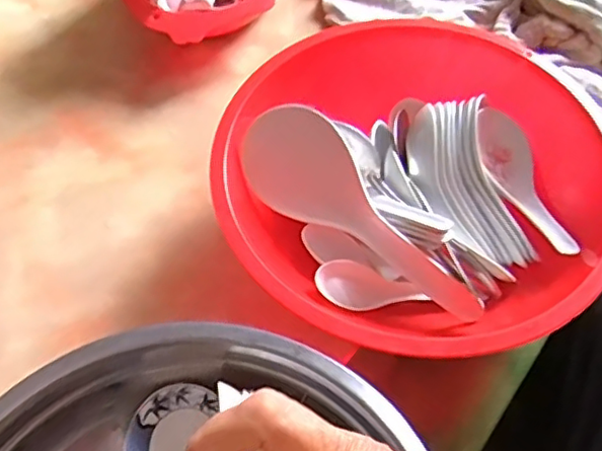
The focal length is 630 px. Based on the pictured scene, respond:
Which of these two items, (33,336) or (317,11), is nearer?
(33,336)

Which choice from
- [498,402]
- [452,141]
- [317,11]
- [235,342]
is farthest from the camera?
[317,11]

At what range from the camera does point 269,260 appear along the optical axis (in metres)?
0.415

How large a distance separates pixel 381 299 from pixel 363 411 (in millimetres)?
103

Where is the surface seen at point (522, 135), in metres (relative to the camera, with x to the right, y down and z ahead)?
(0.157, -0.064, 0.450)

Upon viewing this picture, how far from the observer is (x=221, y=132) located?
0.410 meters

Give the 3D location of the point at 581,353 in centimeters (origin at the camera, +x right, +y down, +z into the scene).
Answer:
(20.4, 9.3, 45.4)

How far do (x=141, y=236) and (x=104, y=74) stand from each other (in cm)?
17.0

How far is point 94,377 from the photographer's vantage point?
0.337 meters

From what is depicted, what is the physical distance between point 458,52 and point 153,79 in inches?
9.86

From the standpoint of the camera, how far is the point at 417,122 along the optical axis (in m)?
0.452

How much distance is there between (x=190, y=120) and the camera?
1.665 feet

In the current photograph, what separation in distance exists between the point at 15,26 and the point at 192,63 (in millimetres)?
166

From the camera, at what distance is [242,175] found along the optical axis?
1.370ft

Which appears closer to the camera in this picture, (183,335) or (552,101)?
(183,335)

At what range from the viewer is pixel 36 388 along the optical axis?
0.326 metres

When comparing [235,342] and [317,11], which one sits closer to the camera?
[235,342]

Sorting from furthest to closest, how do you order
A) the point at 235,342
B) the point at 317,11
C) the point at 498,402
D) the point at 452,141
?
the point at 317,11 > the point at 452,141 > the point at 498,402 > the point at 235,342

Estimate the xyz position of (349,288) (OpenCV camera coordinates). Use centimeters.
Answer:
(3.1, 4.1, 40.8)

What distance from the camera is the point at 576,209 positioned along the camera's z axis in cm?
42.0

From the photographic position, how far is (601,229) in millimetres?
398

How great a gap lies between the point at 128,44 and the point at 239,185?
0.219 metres
